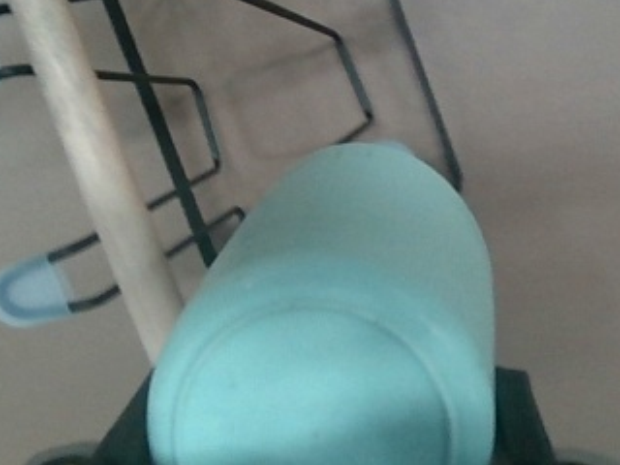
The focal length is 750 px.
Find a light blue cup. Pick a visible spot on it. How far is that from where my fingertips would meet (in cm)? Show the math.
Where the fingertips would meet: at (345, 403), depth ≈ 16.4 cm
Light blue cup: at (322, 394), depth ≈ 11.4 cm
Forward = object depth - fingertip depth = 11.4 - 16.4 = -5.0 cm
Right of the fingertips ≈ 0.0 cm
Down from the fingertips ≈ -1.9 cm
Distance = sqrt(forward^2 + right^2 + down^2) = sqrt((-5.0)^2 + 0.0^2 + (-1.9)^2) = 5.3 cm
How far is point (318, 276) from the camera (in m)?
0.12
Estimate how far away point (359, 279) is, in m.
0.12
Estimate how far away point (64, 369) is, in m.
0.40
